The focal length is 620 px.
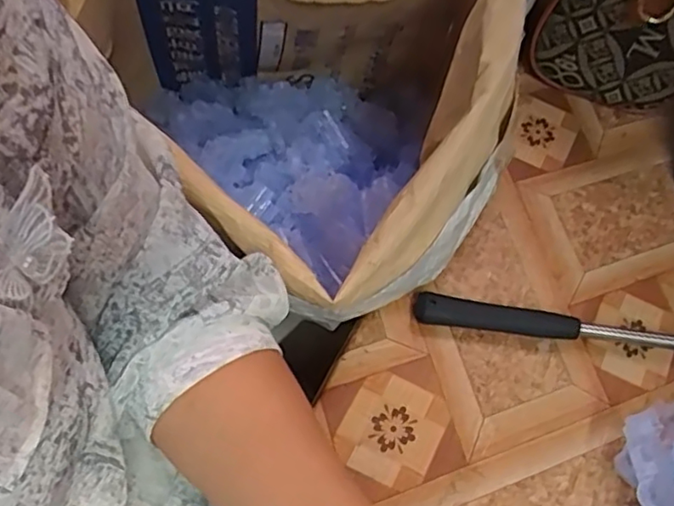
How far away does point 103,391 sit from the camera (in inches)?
10.59

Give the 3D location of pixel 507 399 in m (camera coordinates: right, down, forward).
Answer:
(0.109, 0.092, 0.368)

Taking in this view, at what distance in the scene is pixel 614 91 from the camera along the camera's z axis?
19.49 inches

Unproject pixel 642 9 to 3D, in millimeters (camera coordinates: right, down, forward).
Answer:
(214, -165, 436)

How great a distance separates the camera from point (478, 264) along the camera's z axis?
1.380 feet

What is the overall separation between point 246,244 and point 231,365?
0.08 metres

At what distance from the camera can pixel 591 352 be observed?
0.39 metres

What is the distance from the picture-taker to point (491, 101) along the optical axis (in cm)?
39.3

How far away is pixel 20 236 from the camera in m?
0.22

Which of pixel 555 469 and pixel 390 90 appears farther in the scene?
pixel 390 90

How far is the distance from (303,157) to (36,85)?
0.47 meters

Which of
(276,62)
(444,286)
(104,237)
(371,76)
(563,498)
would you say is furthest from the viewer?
(371,76)

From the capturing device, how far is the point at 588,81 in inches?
19.61

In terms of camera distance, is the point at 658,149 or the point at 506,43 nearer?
the point at 506,43

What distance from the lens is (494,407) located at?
365 millimetres

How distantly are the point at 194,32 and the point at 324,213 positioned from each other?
293 mm

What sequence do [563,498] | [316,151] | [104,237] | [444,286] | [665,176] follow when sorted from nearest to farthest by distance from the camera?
[104,237] < [563,498] < [444,286] < [665,176] < [316,151]

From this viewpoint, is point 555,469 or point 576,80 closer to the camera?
point 555,469

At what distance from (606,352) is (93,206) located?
316 millimetres

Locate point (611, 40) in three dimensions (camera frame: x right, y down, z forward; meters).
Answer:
(0.207, -0.155, 0.469)

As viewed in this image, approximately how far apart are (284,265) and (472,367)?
0.14m

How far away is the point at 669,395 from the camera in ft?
1.23

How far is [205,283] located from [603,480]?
25.7 centimetres
